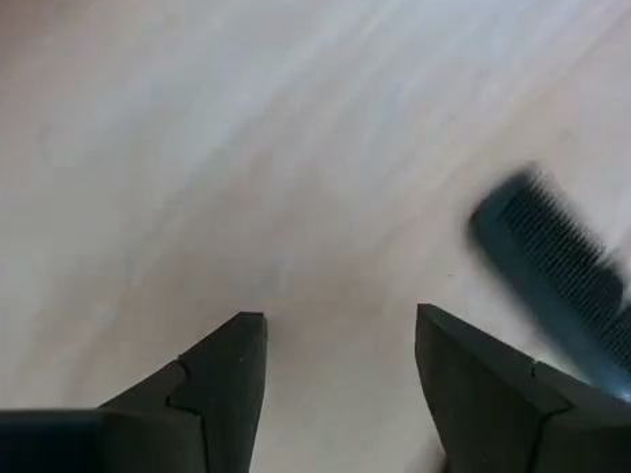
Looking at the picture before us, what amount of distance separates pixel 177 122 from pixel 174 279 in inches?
1.55

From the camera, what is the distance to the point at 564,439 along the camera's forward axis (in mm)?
54

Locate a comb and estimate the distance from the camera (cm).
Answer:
(596, 313), 13.5 cm

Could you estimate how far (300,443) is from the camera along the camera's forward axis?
11.8 cm

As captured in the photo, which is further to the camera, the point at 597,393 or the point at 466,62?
the point at 466,62

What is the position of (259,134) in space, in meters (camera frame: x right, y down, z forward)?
(-0.015, -0.026, 0.114)

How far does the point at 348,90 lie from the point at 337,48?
0.011 metres

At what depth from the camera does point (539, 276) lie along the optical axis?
13.0 cm

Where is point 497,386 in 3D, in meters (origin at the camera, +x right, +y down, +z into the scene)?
(0.028, 0.023, 0.069)

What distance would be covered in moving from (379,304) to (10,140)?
0.101 metres

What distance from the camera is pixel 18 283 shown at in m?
0.103

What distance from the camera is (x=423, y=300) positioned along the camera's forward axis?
124mm

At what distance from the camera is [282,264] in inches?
4.56

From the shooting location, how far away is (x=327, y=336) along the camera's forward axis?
0.389 feet

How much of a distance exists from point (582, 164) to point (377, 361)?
0.084 metres

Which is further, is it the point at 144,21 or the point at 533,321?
the point at 533,321

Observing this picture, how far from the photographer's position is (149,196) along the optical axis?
10.8 cm
